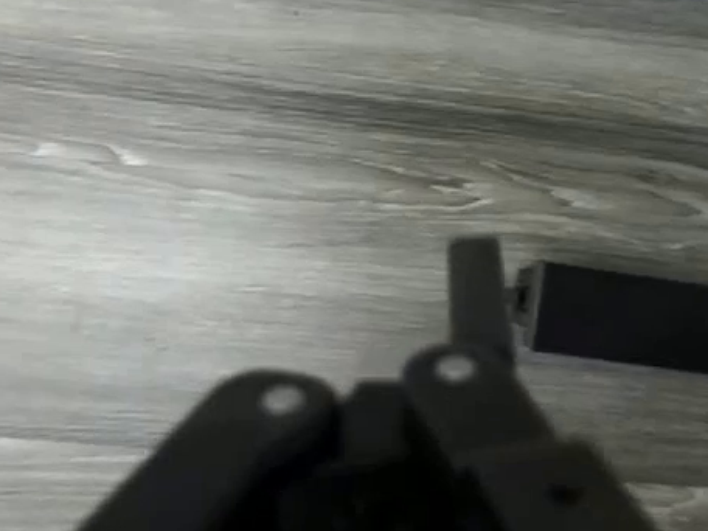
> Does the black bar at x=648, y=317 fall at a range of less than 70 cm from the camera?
no
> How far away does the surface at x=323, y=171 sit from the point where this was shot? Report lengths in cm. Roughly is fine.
95 cm
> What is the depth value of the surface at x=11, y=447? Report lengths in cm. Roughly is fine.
96 cm
